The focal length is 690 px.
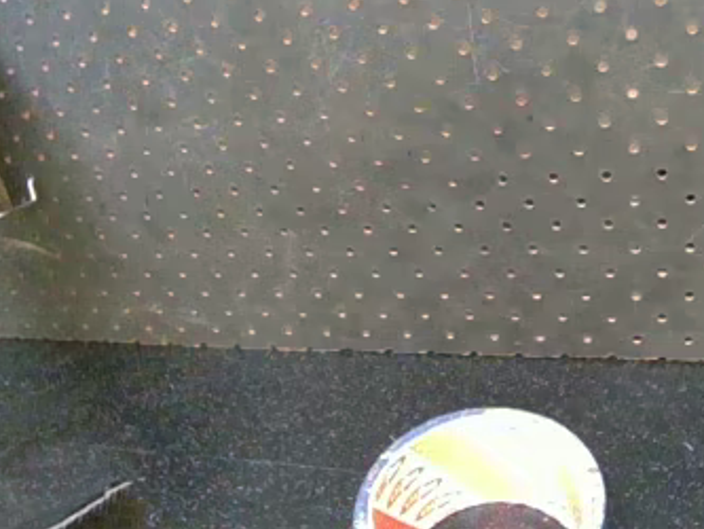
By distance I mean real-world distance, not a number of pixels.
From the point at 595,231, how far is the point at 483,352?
9.9 centimetres

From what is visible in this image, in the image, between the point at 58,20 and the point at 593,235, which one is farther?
the point at 58,20

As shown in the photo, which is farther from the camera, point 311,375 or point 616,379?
point 311,375

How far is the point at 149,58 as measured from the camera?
0.400 metres

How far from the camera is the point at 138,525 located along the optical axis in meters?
0.101

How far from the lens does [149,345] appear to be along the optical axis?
488 millimetres

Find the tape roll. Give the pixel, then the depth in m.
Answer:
(485, 527), 0.280 m

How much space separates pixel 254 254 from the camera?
426 millimetres

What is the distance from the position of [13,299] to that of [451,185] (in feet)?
1.093

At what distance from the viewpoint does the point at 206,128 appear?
15.88 inches

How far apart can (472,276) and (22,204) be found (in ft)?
0.975

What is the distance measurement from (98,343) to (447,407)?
0.875ft

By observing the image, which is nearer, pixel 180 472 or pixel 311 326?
pixel 180 472

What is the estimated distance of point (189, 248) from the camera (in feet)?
1.456

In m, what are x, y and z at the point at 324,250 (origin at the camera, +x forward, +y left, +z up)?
(0.406, 0.014, 0.008)

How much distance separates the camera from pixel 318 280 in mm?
416

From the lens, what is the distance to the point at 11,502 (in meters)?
0.377

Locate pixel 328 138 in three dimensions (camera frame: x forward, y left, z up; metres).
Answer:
(0.376, 0.011, 0.067)
